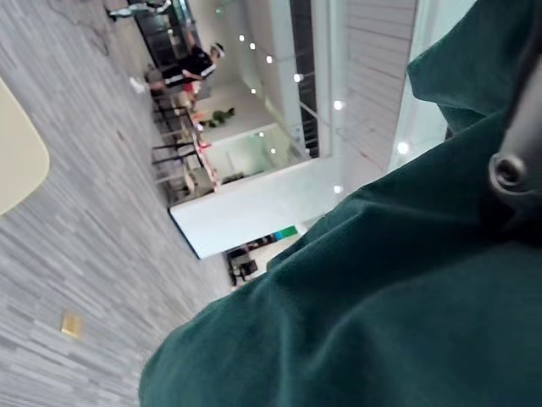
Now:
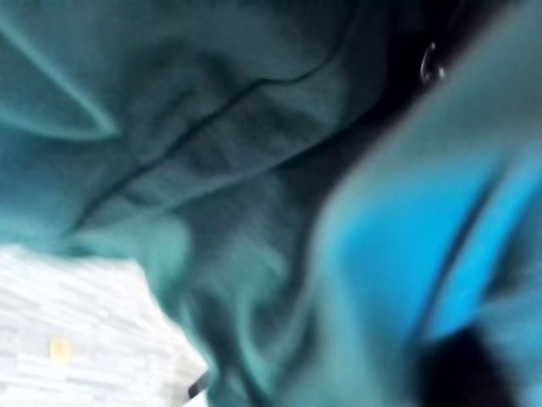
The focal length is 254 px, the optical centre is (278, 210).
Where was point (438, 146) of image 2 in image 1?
out of view
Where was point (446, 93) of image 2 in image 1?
out of view
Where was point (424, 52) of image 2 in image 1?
out of view
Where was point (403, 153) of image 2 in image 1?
out of view
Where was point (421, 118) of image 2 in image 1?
out of view
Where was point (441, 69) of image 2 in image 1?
out of view
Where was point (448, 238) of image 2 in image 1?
out of view
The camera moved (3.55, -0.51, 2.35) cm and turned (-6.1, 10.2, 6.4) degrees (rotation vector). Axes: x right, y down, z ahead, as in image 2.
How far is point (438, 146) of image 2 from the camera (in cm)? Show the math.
In image 1: out of view, so can't triangulate
Estimated depth ≈ 6.7 cm
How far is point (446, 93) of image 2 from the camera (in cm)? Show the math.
In image 1: out of view, so can't triangulate
Estimated depth ≈ 6.5 cm
